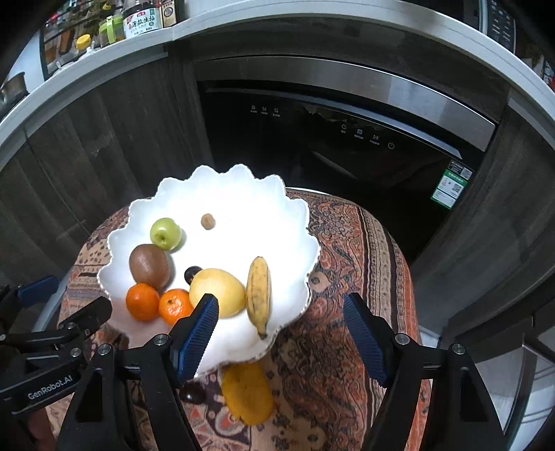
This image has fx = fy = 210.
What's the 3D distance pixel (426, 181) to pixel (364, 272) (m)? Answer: The real-world distance between pixel (426, 181) and pixel (364, 272) is approximately 0.187 meters.
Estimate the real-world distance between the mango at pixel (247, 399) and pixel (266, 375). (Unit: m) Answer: A straight line from the mango at pixel (247, 399) to pixel (266, 375) would be 0.044 meters long.
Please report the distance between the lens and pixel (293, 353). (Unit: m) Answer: The range from the camera to pixel (293, 353) is 0.214 meters.
